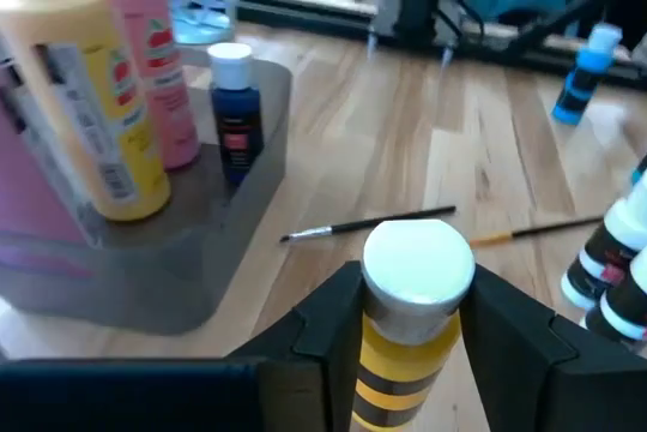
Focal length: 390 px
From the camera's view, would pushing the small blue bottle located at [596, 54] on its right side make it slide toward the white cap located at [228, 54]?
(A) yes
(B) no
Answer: A
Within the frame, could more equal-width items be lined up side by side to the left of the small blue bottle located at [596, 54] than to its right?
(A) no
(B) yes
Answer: B
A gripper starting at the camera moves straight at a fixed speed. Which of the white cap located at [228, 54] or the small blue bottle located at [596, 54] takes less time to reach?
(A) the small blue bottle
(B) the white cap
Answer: B
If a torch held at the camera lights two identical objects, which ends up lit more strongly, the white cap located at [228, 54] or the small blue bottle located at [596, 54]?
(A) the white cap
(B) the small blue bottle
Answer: A
